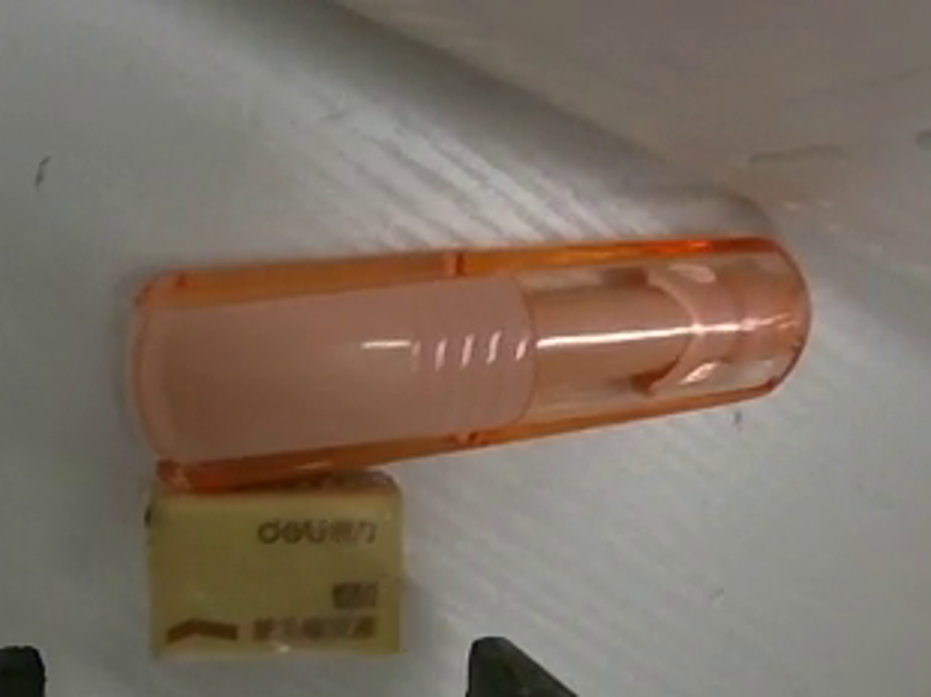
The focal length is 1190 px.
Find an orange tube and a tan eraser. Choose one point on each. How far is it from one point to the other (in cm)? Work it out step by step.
Orange tube: pixel (473, 350), depth ≈ 14.3 cm
Tan eraser: pixel (277, 566), depth ≈ 15.0 cm
Offset across the image ≈ 3.5 cm
Depth offset = 15.0 − 14.3 = 0.7 cm
Distance = √(offset across the image² + depth offset²) = √(3.5² + 0.7²) = 3.6 cm
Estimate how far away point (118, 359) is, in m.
0.15
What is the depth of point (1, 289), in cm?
15.1
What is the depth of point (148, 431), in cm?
14.6
